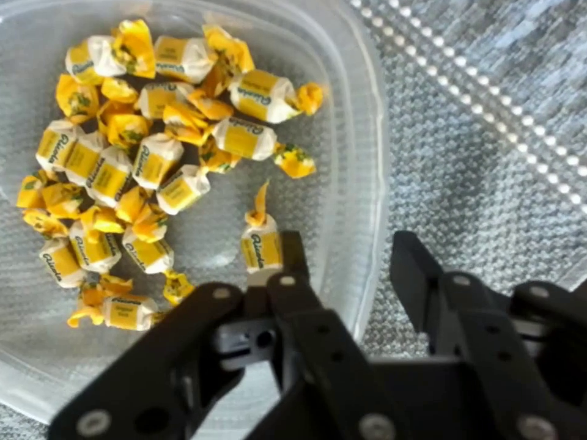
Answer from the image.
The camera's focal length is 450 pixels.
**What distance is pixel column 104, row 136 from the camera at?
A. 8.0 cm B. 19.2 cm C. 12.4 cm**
B.

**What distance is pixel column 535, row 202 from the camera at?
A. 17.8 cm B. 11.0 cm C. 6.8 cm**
A.

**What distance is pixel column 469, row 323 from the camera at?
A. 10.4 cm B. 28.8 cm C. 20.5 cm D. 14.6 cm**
A.

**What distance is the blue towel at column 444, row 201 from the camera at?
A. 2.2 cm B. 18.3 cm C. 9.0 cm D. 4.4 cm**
B.

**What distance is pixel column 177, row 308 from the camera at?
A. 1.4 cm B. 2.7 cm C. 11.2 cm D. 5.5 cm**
C.

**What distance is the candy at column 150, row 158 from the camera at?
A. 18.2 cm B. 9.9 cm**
A.

